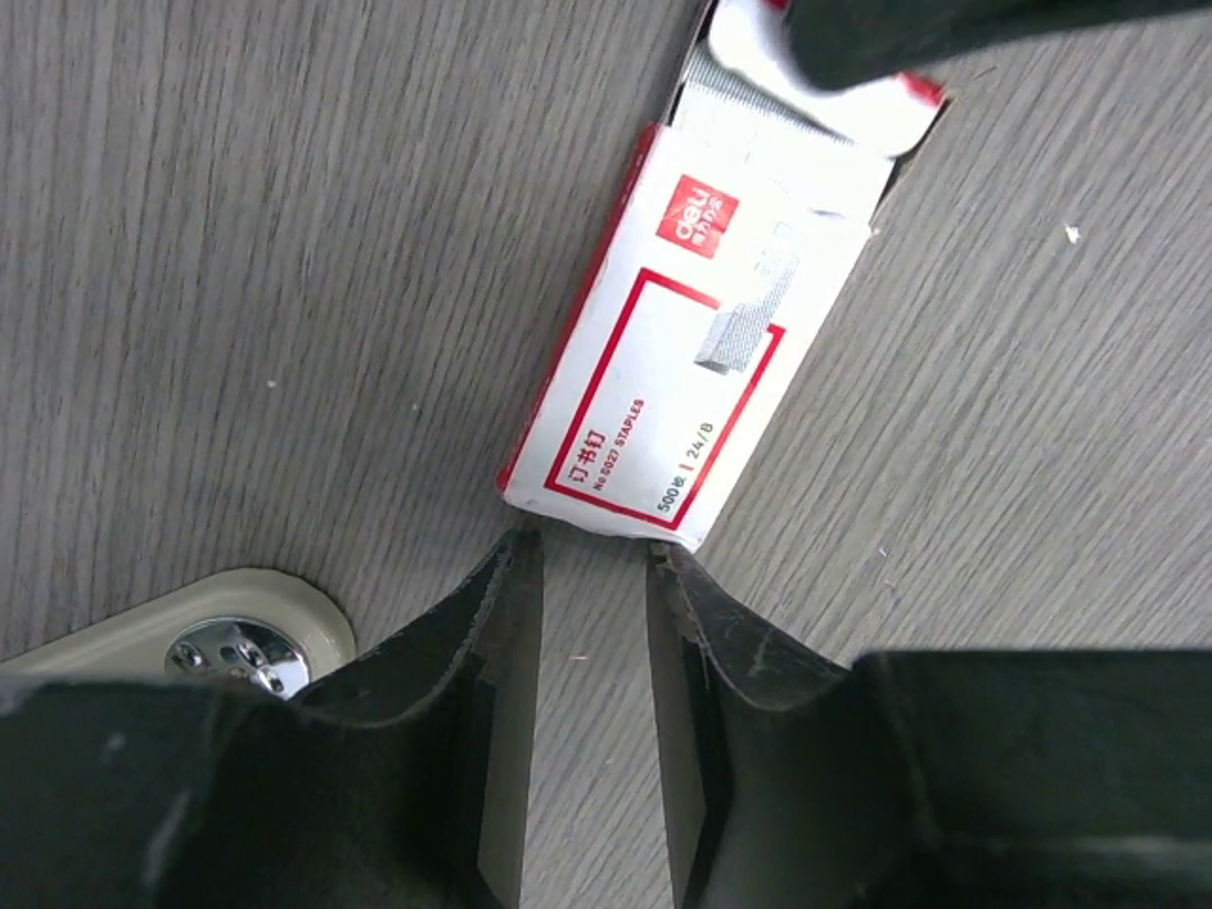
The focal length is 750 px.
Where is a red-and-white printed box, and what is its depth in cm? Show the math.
Location: (716, 275)
Opposite edges: (593, 529), (760, 175)
Size in pixels = sqrt((760 - 593)^2 + (529 - 175)^2) = 391 px
Real size ≈ 6.6 cm
Depth = focal length * real size / size in pixels = 750 * 6.6 / 391 = 12.7 cm
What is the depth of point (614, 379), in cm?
12.5
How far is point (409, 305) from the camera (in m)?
0.130
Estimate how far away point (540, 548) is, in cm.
14.3
